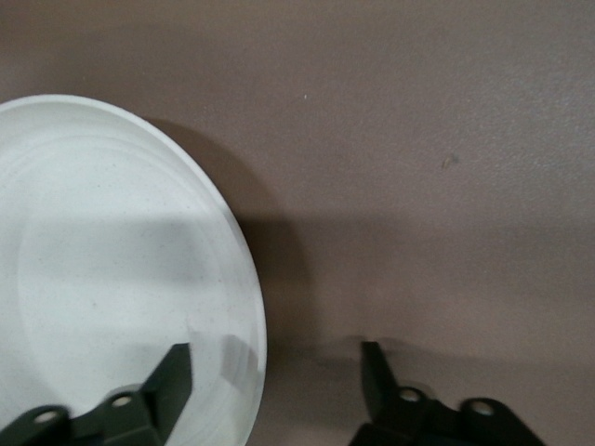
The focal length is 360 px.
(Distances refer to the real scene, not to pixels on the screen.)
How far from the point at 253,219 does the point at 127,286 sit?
73 millimetres

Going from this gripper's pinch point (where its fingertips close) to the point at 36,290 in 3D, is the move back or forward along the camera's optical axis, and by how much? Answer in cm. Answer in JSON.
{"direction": "forward", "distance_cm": 2.6}

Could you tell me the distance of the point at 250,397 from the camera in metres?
0.148

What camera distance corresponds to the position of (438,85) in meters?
0.137

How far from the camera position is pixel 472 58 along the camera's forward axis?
13.4 cm

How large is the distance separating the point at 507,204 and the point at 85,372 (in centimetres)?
21.3

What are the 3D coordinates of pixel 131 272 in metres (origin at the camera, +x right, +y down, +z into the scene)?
(-0.082, 0.023, 0.174)

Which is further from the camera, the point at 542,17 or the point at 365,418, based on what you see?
the point at 365,418

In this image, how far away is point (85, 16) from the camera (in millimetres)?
173

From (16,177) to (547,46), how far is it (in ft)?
0.791

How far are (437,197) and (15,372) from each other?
9.17 inches

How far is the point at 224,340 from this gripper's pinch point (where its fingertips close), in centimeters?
2.4

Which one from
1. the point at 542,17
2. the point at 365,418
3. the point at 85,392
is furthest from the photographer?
the point at 85,392

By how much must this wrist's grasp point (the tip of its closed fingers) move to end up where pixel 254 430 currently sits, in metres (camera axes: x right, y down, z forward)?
(-0.010, 0.036, 0.003)

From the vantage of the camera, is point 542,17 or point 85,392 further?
point 85,392

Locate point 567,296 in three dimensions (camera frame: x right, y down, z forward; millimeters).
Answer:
(99, 27, 132)

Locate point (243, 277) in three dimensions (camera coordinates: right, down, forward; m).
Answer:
(-0.024, 0.023, 0.155)

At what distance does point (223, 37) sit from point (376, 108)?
74 mm

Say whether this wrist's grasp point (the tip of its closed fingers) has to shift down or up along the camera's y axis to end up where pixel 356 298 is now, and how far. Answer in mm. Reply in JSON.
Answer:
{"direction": "up", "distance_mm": 29}

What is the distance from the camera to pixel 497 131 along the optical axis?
0.134 metres

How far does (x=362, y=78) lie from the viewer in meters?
0.144

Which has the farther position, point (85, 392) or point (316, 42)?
point (85, 392)

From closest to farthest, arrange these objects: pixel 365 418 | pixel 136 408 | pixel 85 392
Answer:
pixel 136 408, pixel 365 418, pixel 85 392

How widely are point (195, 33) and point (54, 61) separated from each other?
7.9 cm

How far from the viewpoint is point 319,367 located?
0.513 feet

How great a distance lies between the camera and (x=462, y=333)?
0.464 ft

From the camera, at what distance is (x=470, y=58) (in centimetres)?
13.4
